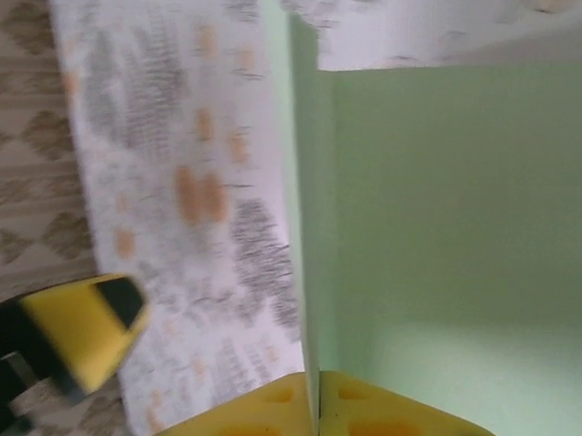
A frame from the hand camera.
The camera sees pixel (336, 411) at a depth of 71 mm.
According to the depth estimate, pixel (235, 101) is 211 mm from the camera.
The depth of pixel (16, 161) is 602 mm.
